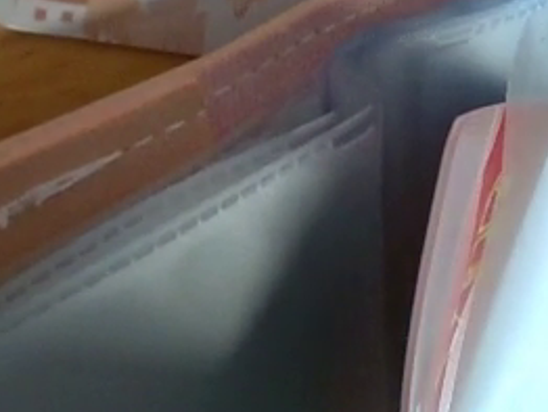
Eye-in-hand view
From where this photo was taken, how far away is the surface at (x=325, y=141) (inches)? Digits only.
3.3
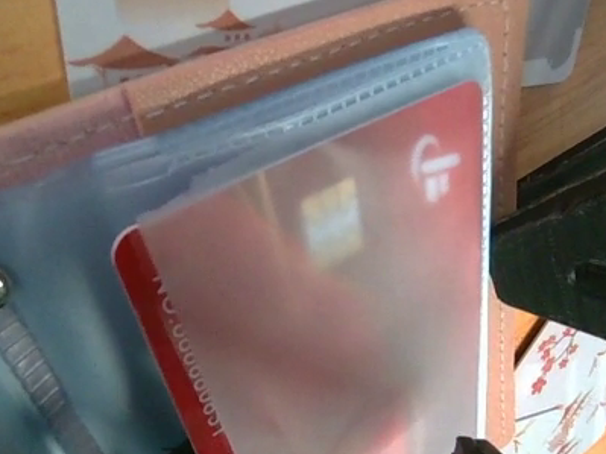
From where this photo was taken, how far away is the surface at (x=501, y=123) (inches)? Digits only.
3.9
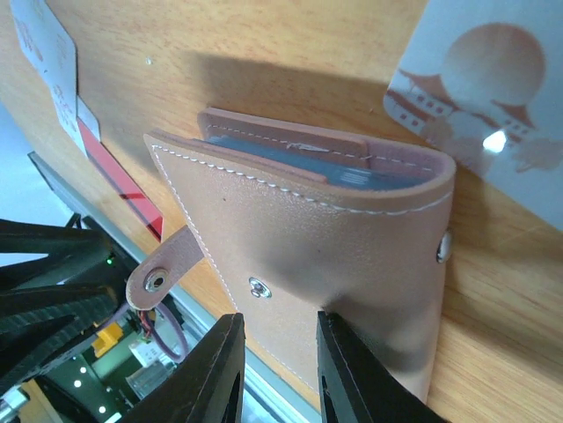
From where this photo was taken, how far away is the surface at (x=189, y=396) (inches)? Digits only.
2.2
